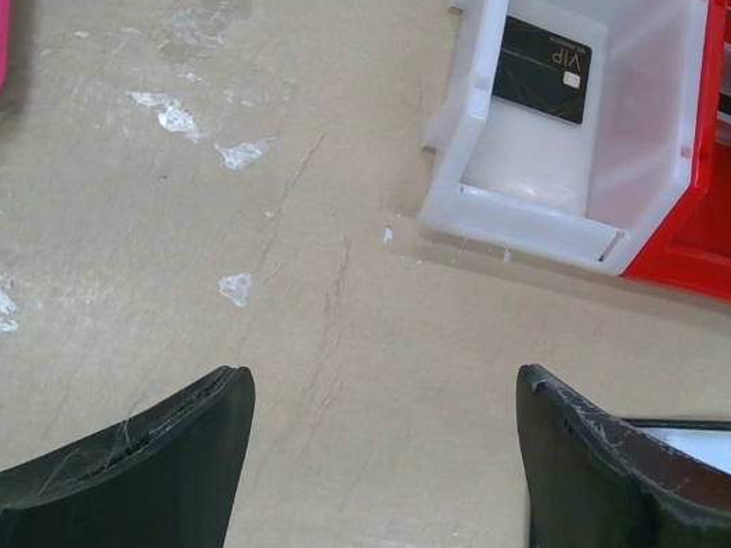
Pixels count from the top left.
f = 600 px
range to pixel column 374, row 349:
316 mm
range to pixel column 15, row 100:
295 mm
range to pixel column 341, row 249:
319 mm
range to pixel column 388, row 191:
329 mm
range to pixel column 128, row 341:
292 mm
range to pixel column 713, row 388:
357 mm
